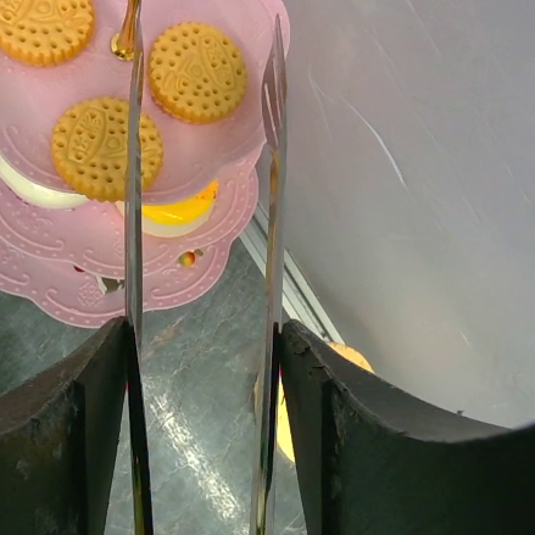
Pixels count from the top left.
Moving left or right — which one takes the gripper away from the pink tray seen at (18,98)? Return JSON.
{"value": "right"}
In this image, should the gripper shift left or right to narrow the gap between itself and the round orange biscuit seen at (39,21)? Return JSON.
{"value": "left"}
